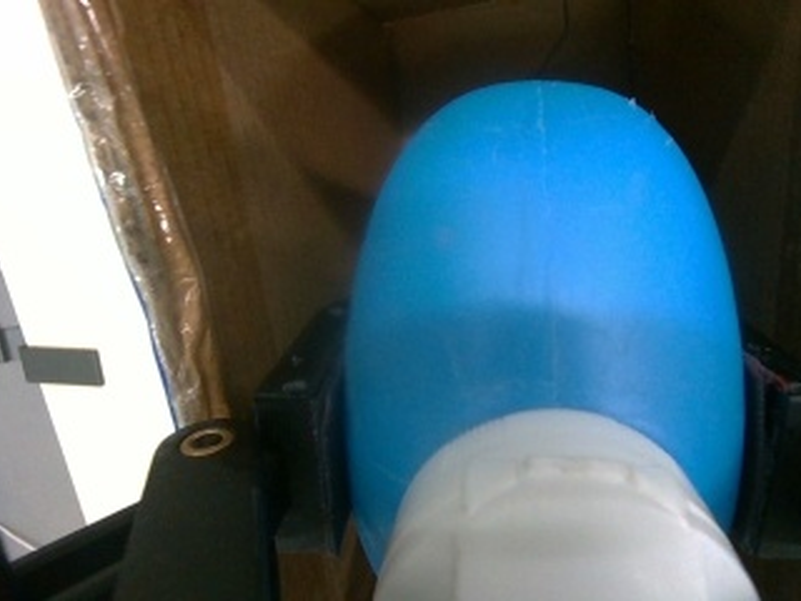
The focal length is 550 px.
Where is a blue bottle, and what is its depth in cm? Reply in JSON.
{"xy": [544, 294], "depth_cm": 7.0}
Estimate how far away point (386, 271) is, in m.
0.078
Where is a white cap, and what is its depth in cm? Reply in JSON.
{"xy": [554, 512], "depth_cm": 5.5}
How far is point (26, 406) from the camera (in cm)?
128.8
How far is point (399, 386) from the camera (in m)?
0.074
